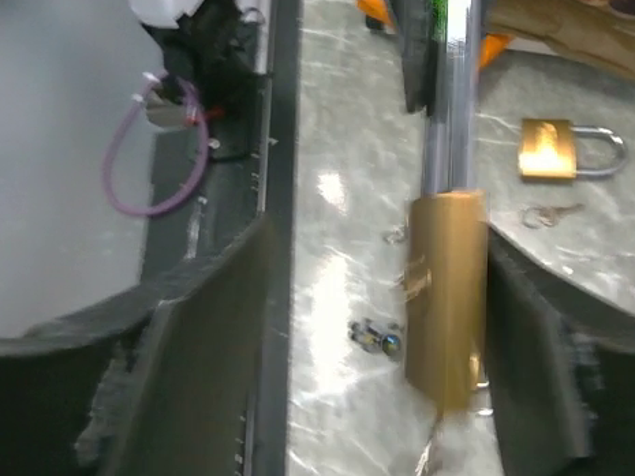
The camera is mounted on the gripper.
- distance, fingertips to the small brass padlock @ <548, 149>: 16.1 inches
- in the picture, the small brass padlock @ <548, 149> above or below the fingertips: above
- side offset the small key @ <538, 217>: 5.8 inches to the right
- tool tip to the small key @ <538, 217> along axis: 8.3 inches
